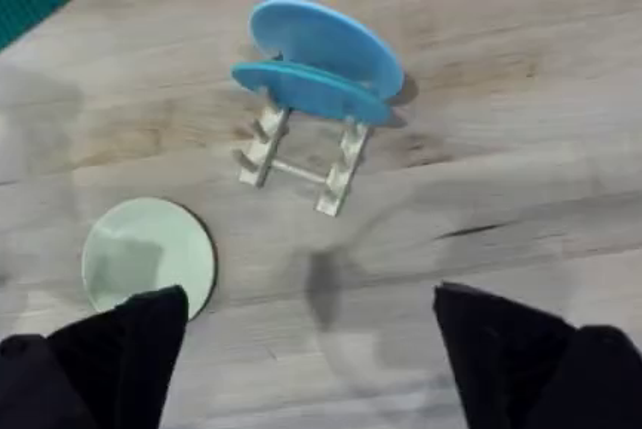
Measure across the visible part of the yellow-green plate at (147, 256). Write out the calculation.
Actual span ≈ 11.9 cm
Edges: (81, 250), (217, 261)
Span in the image = √((217 - 81)² + (261 - 250)²) = 136 px
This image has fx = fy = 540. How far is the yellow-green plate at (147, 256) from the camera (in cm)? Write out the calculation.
Depth = focal length × actual span / span in the image = 540 × 11.9 / 136 = 47.2 cm
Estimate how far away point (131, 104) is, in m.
0.463
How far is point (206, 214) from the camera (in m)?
0.456
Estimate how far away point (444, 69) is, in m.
0.434
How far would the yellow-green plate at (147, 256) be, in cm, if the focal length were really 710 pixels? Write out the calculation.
Depth = focal length × actual span / span in the image = 710 × 11.9 / 136 = 62.1 cm
